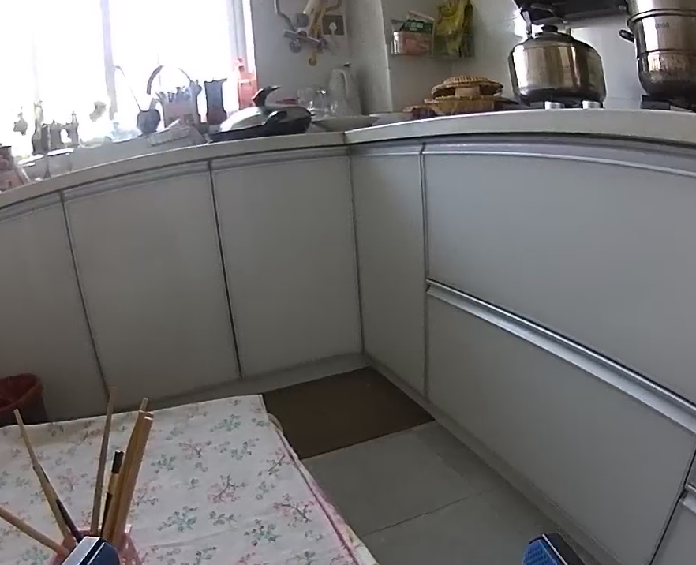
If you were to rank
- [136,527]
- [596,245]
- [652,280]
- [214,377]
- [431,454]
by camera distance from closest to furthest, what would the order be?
[136,527], [652,280], [596,245], [431,454], [214,377]

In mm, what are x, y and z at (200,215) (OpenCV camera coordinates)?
(-385, -189, 1256)

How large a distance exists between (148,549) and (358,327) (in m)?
1.11

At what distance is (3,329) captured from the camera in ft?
3.52

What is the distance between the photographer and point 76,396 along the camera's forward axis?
1.19 metres

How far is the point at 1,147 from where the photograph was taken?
1.40 meters

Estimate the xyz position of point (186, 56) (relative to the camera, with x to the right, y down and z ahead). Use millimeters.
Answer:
(-601, -925, 1704)

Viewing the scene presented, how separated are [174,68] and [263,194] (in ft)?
2.70

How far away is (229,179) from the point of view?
126.9cm

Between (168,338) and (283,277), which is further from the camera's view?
(283,277)

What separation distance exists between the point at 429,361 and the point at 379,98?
1.03 m

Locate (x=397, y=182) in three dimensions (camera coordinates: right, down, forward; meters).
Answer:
(0.120, -0.248, 1.177)

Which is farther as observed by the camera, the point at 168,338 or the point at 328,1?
the point at 328,1

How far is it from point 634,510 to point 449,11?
1.68 meters

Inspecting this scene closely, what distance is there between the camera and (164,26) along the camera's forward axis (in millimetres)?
1652

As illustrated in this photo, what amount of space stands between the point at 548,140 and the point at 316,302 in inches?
35.34

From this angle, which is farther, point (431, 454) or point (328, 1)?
point (328, 1)

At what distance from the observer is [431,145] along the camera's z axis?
3.329 ft

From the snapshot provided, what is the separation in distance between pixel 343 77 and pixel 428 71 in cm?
31.4

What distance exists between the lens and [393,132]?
1.11m

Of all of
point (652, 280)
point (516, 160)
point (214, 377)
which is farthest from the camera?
point (214, 377)

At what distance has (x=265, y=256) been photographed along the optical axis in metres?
1.35

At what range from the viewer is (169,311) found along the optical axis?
126.7 centimetres
